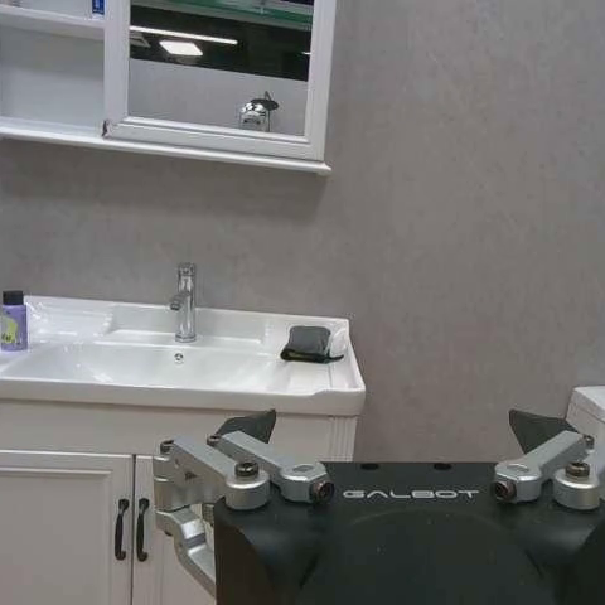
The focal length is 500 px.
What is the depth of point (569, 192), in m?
1.38
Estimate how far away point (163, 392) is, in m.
0.83
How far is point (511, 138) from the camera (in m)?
1.33
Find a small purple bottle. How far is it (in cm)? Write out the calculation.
Pixel: (14, 320)
Edge pixels: (13, 291), (13, 351)
Size in the image = 351 − 291 = 60 px
Actual size ≈ 12.3 cm
Depth = focal length × actual size / size in the image = 500 × 12.3 / 60 = 102.5 cm
